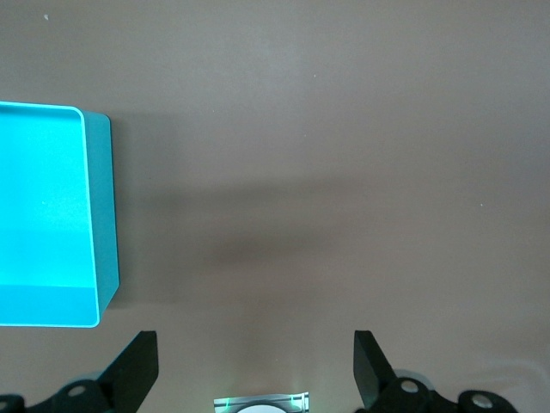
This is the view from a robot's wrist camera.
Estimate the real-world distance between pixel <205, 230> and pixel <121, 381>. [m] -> Straight line: 0.46m.
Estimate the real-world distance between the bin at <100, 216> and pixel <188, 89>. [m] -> Straight line: 0.23m.
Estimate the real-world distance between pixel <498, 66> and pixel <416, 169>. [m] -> Straight line: 0.20m.
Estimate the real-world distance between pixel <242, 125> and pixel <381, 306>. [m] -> Straight line: 0.43m.
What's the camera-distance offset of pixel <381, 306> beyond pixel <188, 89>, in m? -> Pixel <381, 306> is 0.14m farther back.
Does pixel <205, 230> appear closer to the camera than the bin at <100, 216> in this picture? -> Nope
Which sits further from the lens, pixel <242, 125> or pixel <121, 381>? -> Pixel <242, 125>.
